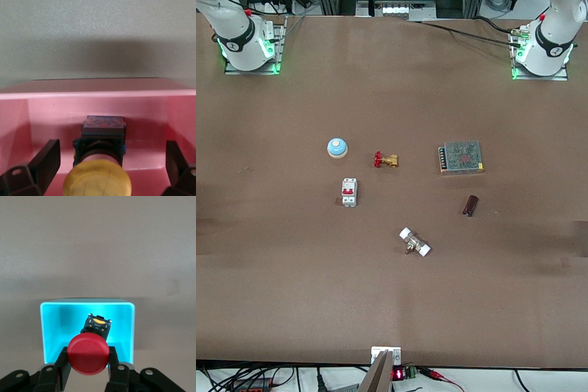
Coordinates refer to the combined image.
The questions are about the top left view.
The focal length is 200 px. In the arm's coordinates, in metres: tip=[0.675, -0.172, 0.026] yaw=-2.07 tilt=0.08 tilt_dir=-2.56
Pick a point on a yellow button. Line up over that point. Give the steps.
Yellow button: pixel (96, 183)
Going straight down, the gripper lands at: (114, 132)
Offset right in the image ≈ -0.011 m
Offset up in the image ≈ 0.011 m (measured parallel to the ground, though from here the point appears below the landing spot)
Image right, in the arm's axes = (cos(yaw), sin(yaw)) = (cos(-2.07), sin(-2.07)) = (-0.479, -0.878)
Image up, in the arm's axes = (-sin(yaw), cos(yaw)) = (0.878, -0.479)
Move = offset right × image right + offset up × image up = -0.011 × (-0.479, -0.878) + 0.011 × (0.878, -0.479) = (0.015, 0.004) m
Goal = tip + move = (0.675, -0.172) + (0.015, 0.004) = (0.690, -0.168) m
Distance to move = √(0.015² + 0.004²) = 0.016 m
Lined up to begin with (within 0.02 m)? 0.016 < 0.02, so yes
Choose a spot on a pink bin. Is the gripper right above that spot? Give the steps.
Pink bin: pixel (86, 94)
Going straight down, the gripper lands at: (114, 132)
Offset right in the image ≈ -0.016 m
Offset up in the image ≈ 0.055 m
Image right, in the arm's axes = (cos(yaw), sin(yaw)) = (cos(-2.07), sin(-2.07)) = (-0.479, -0.878)
Image up, in the arm's axes = (-sin(yaw), cos(yaw)) = (0.878, -0.479)
Move = offset right × image right + offset up × image up = -0.016 × (-0.479, -0.878) + 0.055 × (0.878, -0.479) = (0.056, -0.012) m
Goal = tip + move = (0.675, -0.172) + (0.056, -0.012) = (0.731, -0.184) m
Distance to move = √(0.056² + (-0.012)²) = 0.057 m
Lined up (within 0.02 m)? 0.057 ≥ 0.02, so no
